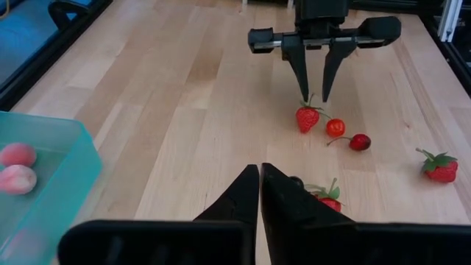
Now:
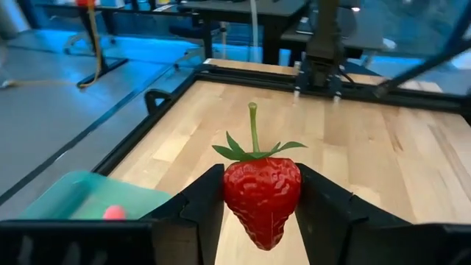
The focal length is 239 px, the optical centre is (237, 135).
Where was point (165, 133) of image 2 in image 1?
[84, 56]
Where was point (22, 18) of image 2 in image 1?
out of view
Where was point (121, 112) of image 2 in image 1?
hidden
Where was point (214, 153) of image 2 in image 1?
[147, 75]
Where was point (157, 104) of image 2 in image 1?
[70, 19]
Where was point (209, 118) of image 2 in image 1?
[139, 35]
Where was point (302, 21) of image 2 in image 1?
out of view
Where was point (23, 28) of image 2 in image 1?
out of view
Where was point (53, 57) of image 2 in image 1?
out of view
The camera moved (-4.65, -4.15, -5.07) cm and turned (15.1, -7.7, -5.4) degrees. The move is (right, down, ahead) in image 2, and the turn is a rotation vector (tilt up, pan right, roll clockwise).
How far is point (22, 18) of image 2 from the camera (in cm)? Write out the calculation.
In image 1: out of view, so can't triangulate
Depth by eye ≈ 398.0 cm
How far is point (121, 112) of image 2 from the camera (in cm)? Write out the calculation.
In image 1: hidden, so can't triangulate
Depth by eye ≈ 230.9 cm
